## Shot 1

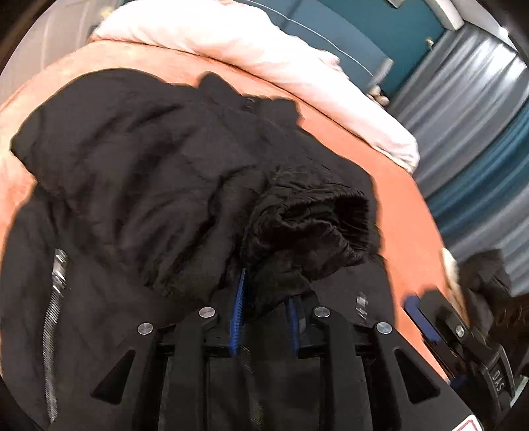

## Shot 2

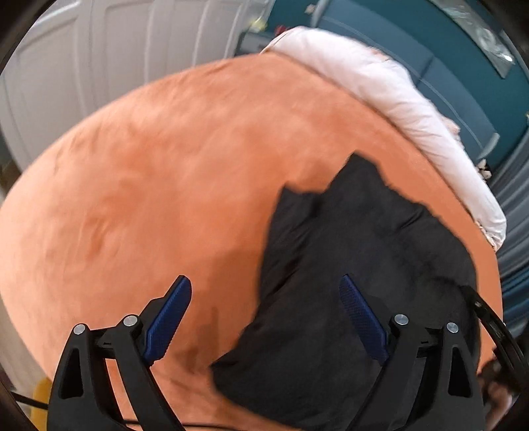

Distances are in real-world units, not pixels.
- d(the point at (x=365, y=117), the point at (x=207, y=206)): 25.4 inches.
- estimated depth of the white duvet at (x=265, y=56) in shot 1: 20.4 inches.
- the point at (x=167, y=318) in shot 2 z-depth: 3.0 inches.
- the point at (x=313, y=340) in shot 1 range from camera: 2.6 inches.
